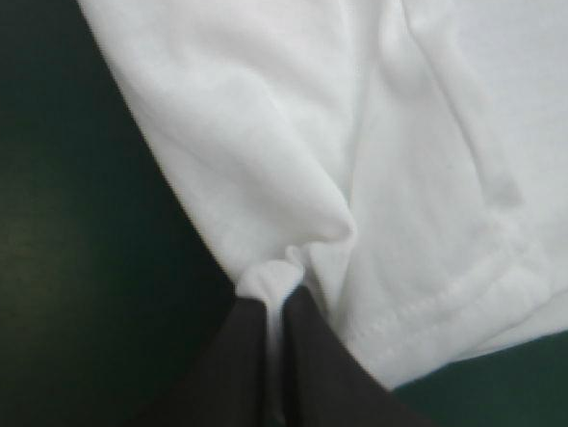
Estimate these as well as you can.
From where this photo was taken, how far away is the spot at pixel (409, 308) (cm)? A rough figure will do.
approximately 14 cm
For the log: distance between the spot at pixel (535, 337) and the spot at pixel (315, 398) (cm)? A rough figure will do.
approximately 11 cm
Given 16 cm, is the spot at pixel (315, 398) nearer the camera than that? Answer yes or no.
yes
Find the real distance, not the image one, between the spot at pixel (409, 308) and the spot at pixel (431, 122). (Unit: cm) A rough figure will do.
approximately 6 cm
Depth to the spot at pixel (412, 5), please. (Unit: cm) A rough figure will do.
approximately 15 cm
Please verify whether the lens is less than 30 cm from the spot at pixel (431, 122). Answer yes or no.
yes
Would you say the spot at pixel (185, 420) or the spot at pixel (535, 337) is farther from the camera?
the spot at pixel (535, 337)
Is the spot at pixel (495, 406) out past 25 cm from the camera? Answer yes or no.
no
